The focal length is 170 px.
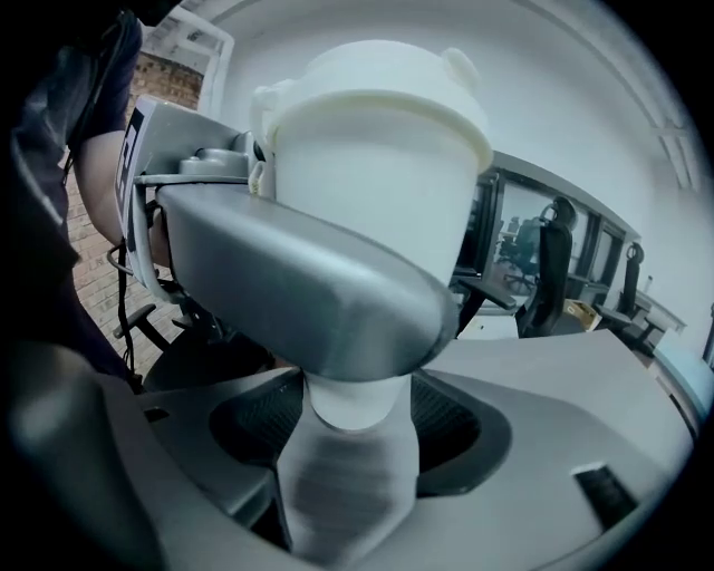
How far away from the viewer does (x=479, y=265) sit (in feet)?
3.958

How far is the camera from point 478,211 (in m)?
1.084

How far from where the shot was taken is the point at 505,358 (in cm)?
20.6

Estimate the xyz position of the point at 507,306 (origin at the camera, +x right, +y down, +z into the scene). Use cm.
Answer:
(47.8, 7.5, 42.3)

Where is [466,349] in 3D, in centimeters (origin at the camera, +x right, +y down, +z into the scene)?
(18.5, 11.2, 23.9)

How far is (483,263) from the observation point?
45.96 inches

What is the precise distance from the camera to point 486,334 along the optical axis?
1.144 meters

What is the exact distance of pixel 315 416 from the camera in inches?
6.12

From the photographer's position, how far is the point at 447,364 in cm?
21.5

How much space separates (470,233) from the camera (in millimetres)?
1189

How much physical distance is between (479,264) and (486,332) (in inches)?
22.43

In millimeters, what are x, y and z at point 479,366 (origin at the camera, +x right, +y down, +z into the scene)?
(185, 126, 203)

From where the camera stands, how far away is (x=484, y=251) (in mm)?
1135
